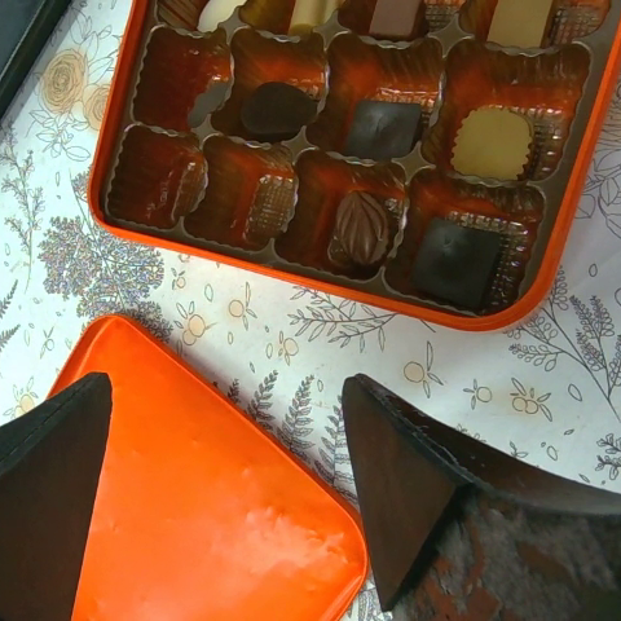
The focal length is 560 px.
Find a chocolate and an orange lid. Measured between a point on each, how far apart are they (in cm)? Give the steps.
Chocolate: pixel (278, 109), depth ≈ 23.5 cm
Orange lid: pixel (225, 540), depth ≈ 26.7 cm
Gap across the image ≈ 19.5 cm
Depth gap = 26.7 − 23.5 = 3.2 cm
Total distance = √(gap across the image² + depth gap²) = √(19.5² + 3.2²) = 19.8 cm
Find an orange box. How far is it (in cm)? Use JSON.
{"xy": [164, 197], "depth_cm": 26.8}
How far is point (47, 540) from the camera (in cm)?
9.8
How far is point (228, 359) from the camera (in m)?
0.275
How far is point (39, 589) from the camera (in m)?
0.095
